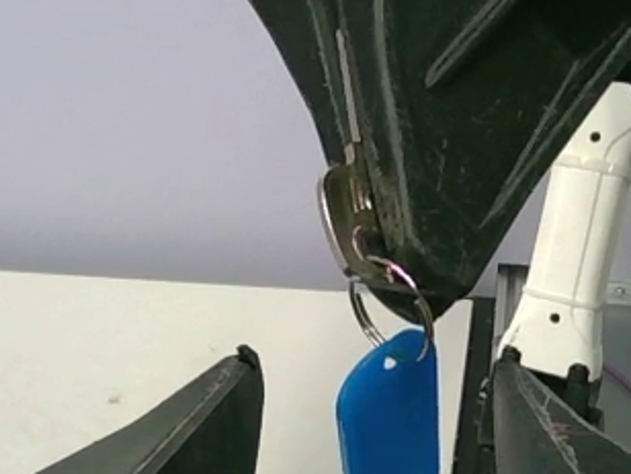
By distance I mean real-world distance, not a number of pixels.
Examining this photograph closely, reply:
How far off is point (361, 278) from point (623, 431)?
61.7cm

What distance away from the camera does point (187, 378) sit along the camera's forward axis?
77.2 centimetres

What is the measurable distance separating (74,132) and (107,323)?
0.21m

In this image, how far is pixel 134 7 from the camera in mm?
792

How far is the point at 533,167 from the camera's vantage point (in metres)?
0.14

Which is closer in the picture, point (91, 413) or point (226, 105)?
point (91, 413)

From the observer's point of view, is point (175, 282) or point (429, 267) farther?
point (175, 282)

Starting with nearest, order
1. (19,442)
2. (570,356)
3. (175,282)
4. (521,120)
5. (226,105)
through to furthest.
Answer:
1. (521,120)
2. (570,356)
3. (19,442)
4. (226,105)
5. (175,282)

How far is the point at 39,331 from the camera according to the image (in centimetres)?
85.4

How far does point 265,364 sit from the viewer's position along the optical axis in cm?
77.7

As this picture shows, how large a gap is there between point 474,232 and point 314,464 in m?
0.58

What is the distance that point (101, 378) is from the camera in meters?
0.78

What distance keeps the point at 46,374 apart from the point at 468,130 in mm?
735

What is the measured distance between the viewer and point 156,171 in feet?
2.91

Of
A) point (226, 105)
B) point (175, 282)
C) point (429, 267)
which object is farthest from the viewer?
point (175, 282)

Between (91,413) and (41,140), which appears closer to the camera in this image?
(91,413)

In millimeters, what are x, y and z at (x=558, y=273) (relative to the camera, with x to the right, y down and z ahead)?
(157, 24, 509)

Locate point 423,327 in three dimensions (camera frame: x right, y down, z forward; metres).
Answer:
(0.016, 0.014, 0.121)

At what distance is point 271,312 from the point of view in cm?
84.1

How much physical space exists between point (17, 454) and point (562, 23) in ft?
2.21

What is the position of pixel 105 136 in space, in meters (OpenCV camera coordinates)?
(-0.218, -0.104, 0.880)

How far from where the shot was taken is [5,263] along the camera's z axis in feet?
3.35

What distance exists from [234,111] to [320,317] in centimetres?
22.3
